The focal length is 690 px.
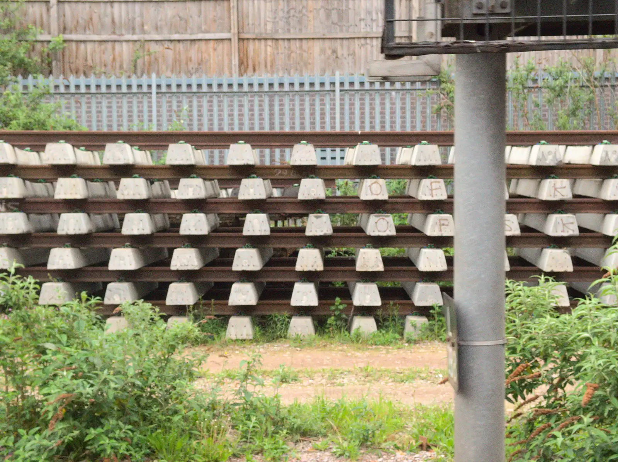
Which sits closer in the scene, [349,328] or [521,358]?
[521,358]

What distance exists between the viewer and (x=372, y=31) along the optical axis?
1744 cm

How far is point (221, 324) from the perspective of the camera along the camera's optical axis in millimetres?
8117

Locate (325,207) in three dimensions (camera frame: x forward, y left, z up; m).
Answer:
(7.90, -0.19, 0.27)

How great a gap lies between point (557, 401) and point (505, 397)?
0.35 meters

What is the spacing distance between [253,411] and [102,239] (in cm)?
407

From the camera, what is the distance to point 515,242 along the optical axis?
25.7 feet

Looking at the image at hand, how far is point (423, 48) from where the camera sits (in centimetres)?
289

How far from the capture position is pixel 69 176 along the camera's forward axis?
786 centimetres

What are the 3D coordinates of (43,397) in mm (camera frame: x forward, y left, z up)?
(4105, 1587, -997)

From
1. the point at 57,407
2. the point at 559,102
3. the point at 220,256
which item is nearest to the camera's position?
the point at 57,407

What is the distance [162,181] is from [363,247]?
2736 mm

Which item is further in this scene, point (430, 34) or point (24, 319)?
point (24, 319)

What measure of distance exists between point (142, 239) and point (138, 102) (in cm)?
715

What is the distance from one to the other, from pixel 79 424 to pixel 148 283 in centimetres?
488

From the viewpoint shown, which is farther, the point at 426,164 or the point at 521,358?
the point at 426,164

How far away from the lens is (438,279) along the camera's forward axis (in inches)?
310

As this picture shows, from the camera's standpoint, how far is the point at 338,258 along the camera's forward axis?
31.3ft

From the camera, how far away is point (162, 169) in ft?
25.7

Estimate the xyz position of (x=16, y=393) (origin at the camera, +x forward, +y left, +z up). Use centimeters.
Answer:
(396, 169, -93)

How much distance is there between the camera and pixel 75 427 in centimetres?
389

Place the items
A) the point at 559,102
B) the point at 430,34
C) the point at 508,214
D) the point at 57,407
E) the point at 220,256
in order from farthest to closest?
the point at 559,102
the point at 220,256
the point at 508,214
the point at 57,407
the point at 430,34

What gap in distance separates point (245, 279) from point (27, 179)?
281 cm
